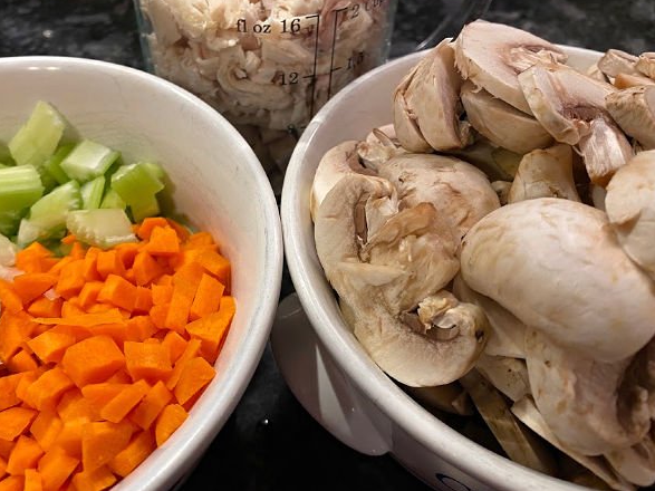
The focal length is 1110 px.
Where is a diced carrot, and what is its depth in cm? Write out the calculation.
Position in the image: (85, 319)
Edges: (35, 321), (122, 316)
Span in the image = sqrt((122 - 35)**2 + (321 - 316)**2) = 87 px
True span ~ 2.5 cm
Distance = focal length * true span / span in the image = 1110 * 2.5 / 87 = 31.9 cm
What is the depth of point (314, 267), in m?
0.312
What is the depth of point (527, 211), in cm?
27.3
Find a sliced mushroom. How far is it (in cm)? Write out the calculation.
Position in the image: (397, 282)
Edges: (339, 180), (451, 381)
Span in the image = sqrt((451 - 339)**2 + (381 - 180)**2) = 230 px
True span ~ 6.0 cm
Distance = focal length * true span / span in the image = 1110 * 6.0 / 230 = 29.0 cm
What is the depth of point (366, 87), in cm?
36.2
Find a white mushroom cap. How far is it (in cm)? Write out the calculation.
Position in the image: (585, 398)
Edges: (526, 346), (638, 441)
Span in the image = sqrt((638 - 526)**2 + (441 - 346)**2) = 147 px
True span ~ 3.5 cm
Distance = focal length * true span / span in the image = 1110 * 3.5 / 147 = 26.4 cm
